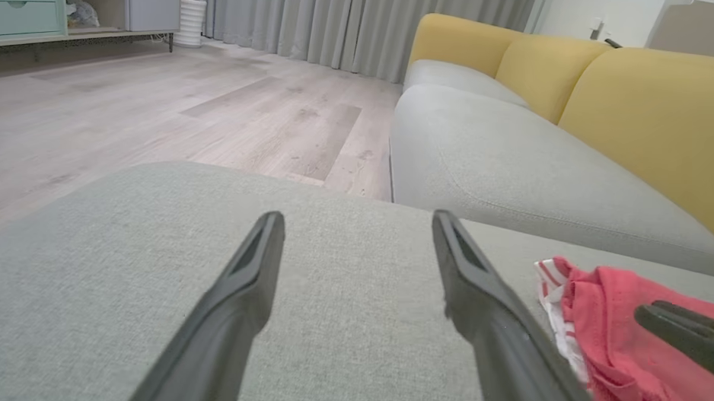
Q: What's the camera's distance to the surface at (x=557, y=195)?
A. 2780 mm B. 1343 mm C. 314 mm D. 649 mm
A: D
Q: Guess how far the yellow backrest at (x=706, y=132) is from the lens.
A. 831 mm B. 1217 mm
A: A
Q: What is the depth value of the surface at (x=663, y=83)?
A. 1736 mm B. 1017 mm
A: B
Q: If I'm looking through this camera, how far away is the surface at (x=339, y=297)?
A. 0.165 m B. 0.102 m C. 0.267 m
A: C
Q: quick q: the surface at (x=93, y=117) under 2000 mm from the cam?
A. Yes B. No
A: A
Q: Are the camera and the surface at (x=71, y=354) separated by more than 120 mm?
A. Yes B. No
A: A
